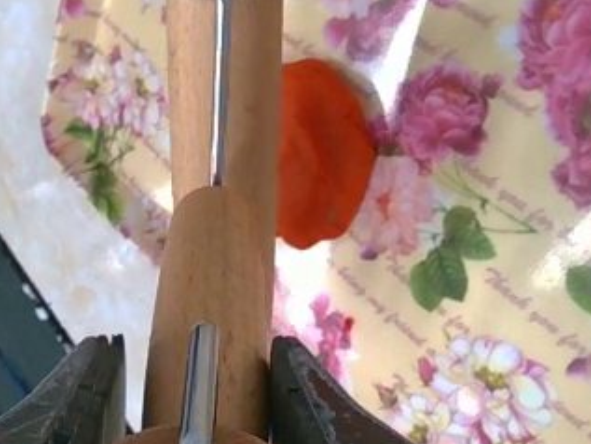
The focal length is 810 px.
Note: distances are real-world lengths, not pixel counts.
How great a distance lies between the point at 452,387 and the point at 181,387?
0.547ft

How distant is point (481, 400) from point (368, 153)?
8.5cm

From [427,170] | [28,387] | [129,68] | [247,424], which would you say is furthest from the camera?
[28,387]

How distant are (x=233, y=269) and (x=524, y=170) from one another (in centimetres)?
12.0

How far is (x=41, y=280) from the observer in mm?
434

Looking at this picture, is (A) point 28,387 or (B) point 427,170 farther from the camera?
(A) point 28,387

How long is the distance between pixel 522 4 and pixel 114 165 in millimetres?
203

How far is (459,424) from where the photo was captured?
0.862ft

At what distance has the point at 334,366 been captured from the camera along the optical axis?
29.4 centimetres

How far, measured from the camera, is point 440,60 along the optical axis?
24.3 centimetres

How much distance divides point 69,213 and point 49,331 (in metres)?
0.075

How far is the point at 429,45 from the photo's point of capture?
244 mm

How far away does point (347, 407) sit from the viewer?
0.104 meters

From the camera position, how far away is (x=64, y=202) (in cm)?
40.5

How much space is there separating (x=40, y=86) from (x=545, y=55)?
26.6 cm

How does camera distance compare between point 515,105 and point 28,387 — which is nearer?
point 515,105

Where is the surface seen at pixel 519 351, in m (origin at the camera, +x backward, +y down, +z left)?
(-0.242, 0.038, -0.065)

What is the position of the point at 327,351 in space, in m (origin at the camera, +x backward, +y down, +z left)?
(-0.295, 0.047, -0.011)

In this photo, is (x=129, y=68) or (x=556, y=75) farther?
(x=129, y=68)

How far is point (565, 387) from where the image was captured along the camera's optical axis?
0.235m

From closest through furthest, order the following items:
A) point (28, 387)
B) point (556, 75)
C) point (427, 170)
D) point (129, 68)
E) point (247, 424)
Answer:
point (247, 424) < point (556, 75) < point (427, 170) < point (129, 68) < point (28, 387)

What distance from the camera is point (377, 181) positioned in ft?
0.870

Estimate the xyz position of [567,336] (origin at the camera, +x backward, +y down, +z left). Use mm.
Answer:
(-232, 32, -75)
